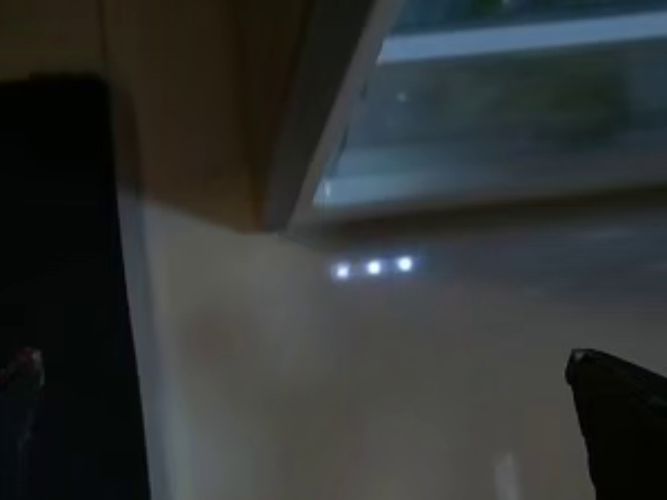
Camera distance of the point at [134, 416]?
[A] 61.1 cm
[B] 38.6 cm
A
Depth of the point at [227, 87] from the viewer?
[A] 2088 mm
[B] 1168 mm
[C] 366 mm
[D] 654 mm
D
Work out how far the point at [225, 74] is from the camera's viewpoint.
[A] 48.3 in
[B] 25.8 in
B
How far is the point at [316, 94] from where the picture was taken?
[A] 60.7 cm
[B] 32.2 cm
B
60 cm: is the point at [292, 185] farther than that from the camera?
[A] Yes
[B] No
B
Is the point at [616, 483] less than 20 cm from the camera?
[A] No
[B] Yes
B
